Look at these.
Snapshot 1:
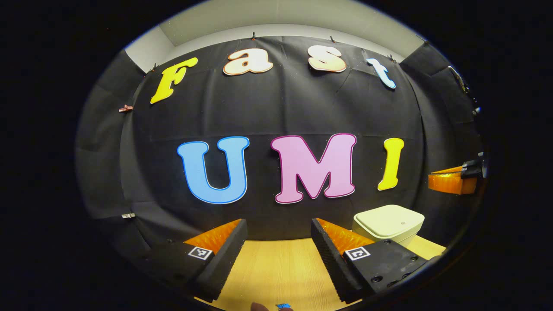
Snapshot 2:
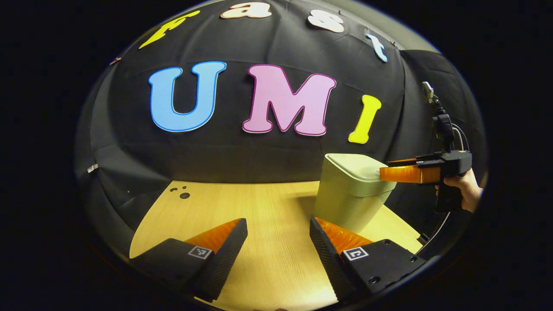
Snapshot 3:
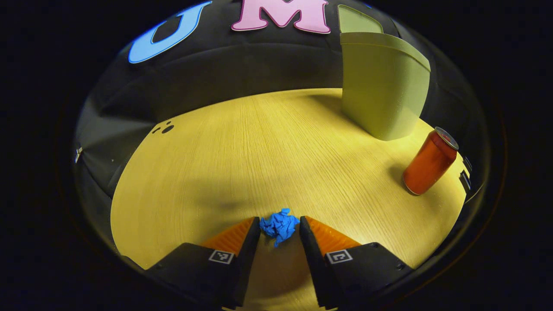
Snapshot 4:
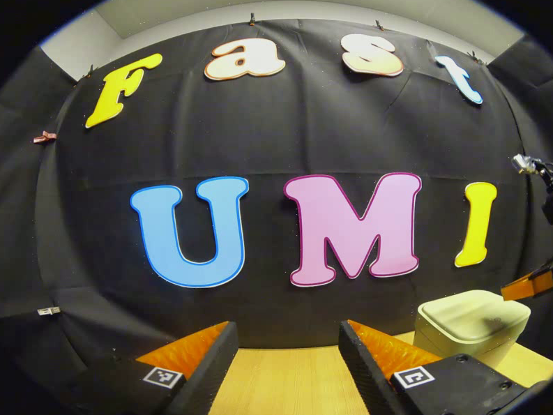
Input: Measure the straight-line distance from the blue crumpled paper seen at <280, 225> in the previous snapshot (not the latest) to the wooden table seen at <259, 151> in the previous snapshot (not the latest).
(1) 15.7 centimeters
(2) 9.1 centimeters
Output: 1
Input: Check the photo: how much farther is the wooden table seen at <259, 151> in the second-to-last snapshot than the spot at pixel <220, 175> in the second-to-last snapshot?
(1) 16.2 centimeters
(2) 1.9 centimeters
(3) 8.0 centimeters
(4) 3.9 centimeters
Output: 4
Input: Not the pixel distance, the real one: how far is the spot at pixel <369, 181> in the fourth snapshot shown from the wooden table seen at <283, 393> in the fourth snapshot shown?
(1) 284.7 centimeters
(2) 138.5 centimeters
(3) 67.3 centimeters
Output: 3
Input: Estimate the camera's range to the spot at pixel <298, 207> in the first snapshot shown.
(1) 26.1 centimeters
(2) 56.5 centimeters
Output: 2
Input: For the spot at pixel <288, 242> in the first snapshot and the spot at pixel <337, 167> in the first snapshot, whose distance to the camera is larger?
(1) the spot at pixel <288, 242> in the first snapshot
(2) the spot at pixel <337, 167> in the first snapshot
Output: 1
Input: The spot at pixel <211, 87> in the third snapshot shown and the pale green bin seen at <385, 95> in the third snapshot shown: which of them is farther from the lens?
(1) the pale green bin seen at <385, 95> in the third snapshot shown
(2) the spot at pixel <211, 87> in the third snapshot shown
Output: 2
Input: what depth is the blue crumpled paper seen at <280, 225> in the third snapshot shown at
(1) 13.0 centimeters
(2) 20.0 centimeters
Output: 1
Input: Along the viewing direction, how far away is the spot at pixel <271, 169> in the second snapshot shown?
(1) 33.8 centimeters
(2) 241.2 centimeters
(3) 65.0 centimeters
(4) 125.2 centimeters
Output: 3
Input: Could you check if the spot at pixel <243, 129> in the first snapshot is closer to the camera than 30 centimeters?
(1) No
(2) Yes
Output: 1
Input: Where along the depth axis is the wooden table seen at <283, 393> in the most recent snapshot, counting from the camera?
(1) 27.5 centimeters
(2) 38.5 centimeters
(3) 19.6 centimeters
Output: 2
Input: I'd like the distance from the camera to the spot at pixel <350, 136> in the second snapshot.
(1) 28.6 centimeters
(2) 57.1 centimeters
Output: 2
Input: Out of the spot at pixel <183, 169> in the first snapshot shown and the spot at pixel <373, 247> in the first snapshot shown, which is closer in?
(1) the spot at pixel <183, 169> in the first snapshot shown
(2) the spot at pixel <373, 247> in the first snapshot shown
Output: 2
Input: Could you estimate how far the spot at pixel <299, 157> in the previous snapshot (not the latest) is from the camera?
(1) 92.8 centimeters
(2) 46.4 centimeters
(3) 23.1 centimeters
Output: 3
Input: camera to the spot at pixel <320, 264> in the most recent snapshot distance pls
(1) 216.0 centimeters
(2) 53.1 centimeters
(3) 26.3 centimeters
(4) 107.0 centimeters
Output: 2
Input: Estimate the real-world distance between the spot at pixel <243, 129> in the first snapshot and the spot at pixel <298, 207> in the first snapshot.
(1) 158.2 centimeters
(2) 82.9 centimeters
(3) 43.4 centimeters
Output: 3
